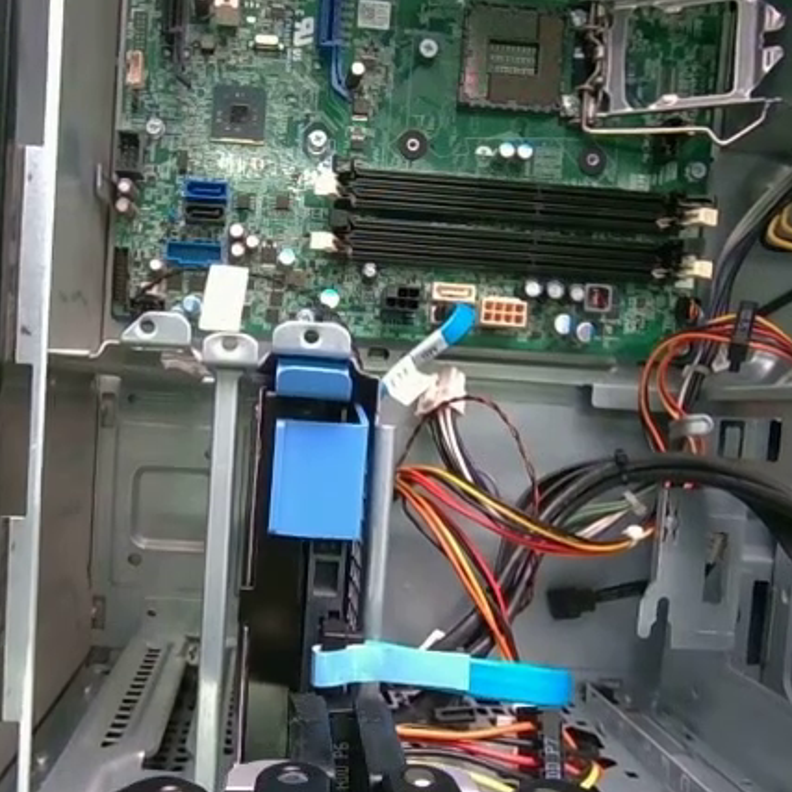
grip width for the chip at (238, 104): 0.8 in.
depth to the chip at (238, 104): 11.9 in.
